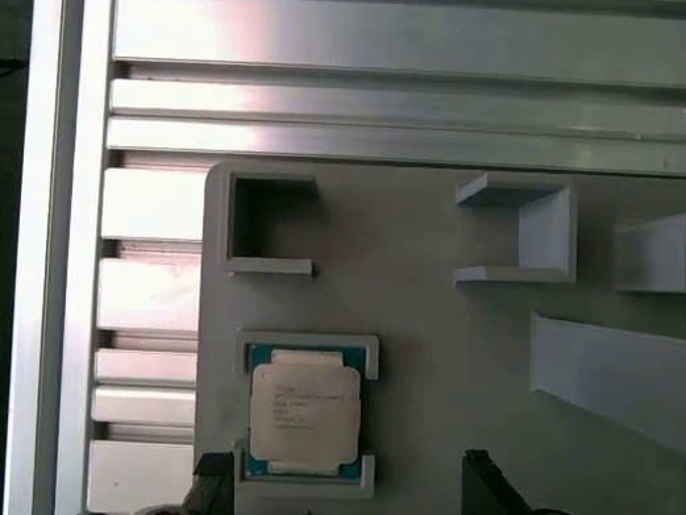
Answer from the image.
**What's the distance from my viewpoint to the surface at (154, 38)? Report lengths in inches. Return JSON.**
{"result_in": 9.0}

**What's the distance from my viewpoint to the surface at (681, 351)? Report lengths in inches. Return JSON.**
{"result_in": 5.4}

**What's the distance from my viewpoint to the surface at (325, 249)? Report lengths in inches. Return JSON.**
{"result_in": 8.8}

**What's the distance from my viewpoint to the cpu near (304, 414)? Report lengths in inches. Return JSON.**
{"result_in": 8.0}

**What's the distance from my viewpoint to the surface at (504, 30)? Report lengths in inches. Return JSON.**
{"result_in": 9.4}

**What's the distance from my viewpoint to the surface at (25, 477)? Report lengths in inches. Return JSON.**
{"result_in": 8.6}

